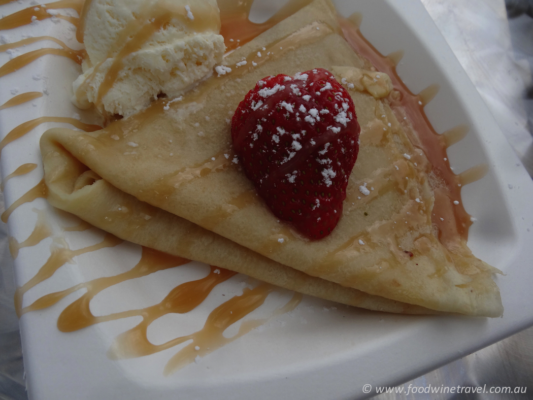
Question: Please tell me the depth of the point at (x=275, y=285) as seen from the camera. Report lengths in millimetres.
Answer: 105 mm

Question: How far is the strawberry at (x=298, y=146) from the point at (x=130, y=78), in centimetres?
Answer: 4.8 cm

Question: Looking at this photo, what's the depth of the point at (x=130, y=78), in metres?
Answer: 0.099 m

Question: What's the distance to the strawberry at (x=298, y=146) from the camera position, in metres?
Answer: 0.087 m

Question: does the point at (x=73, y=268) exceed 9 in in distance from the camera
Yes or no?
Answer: No

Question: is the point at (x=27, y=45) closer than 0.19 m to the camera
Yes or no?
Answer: Yes

